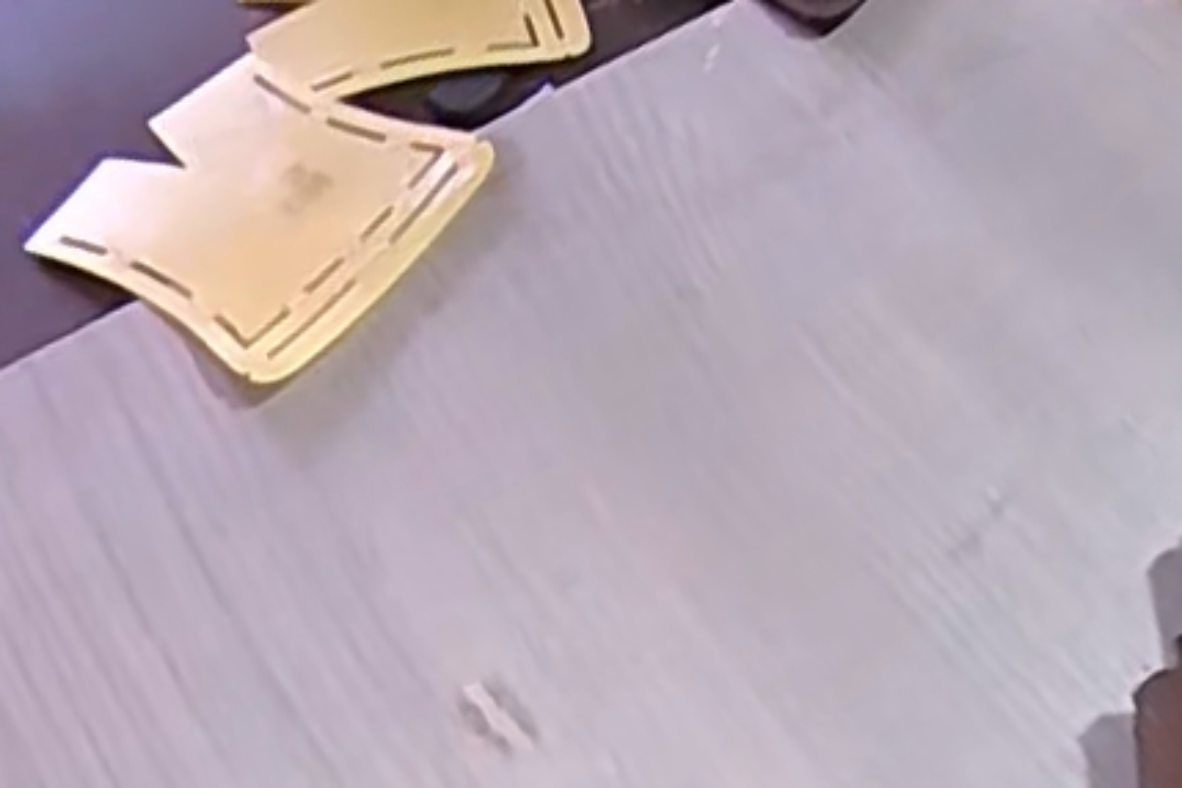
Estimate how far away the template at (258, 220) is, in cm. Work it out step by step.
Edge pixels: (474, 134), (242, 381)
Real size ≈ 7.5 cm
Size in the image = √((474 - 242)² + (381 - 134)²) = 339 px
Focal length ≈ 1560 px
Depth = focal length × real size / size in the image = 1560 × 7.5 / 339 = 34.5 cm
